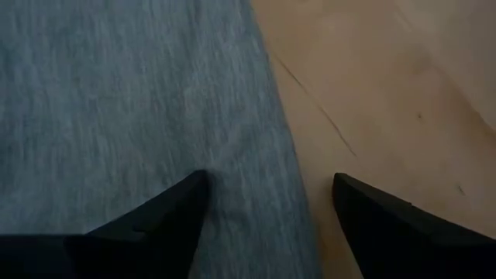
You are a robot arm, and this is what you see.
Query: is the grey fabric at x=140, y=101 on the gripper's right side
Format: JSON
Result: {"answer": false}
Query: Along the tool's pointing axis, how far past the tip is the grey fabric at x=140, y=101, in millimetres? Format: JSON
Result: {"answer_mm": 17}
